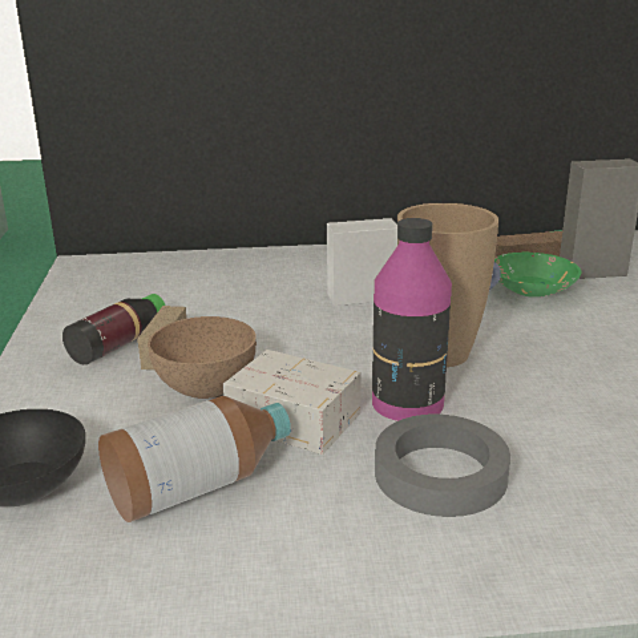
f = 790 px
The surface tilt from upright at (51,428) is 29 degrees.
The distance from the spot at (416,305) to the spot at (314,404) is 12 centimeters.
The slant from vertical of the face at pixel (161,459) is 39 degrees.
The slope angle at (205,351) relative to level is 55 degrees.
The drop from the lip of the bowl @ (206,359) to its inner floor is 5 centimeters.
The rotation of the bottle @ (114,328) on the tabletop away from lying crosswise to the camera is 57 degrees.
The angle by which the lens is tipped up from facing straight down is 65 degrees.
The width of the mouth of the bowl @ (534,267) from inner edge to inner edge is 10 centimeters.
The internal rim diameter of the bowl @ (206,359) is 10 centimeters.
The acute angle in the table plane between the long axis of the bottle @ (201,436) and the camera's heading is 57 degrees.
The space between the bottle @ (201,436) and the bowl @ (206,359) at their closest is 6 centimeters.
